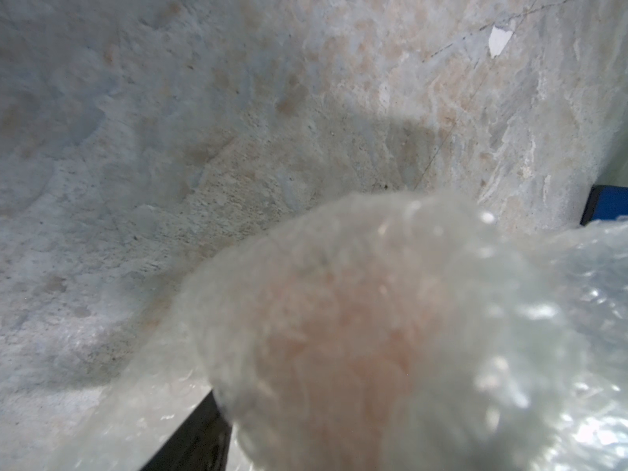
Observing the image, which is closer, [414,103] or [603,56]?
[414,103]

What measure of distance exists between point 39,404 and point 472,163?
0.26 metres

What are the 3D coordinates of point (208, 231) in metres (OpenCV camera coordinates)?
(-0.048, -0.002, 0.122)

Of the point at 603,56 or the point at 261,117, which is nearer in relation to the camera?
the point at 261,117

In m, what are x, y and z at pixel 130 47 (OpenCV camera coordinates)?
(-0.065, -0.063, 0.097)

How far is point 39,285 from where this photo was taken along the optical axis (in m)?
0.10

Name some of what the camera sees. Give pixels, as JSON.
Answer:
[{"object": "fragile mug", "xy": [343, 346]}]

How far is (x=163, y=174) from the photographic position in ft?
0.36

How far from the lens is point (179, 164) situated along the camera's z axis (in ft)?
0.36

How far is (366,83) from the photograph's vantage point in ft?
0.43

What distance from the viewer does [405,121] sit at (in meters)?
0.15

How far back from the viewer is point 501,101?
0.17 metres

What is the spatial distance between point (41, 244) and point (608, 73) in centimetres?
37.6

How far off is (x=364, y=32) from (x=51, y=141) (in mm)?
133

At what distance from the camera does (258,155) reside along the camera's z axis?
0.12 meters

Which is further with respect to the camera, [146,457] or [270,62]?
[146,457]

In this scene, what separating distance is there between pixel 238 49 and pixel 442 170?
0.13 metres

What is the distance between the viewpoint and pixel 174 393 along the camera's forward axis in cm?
13.6
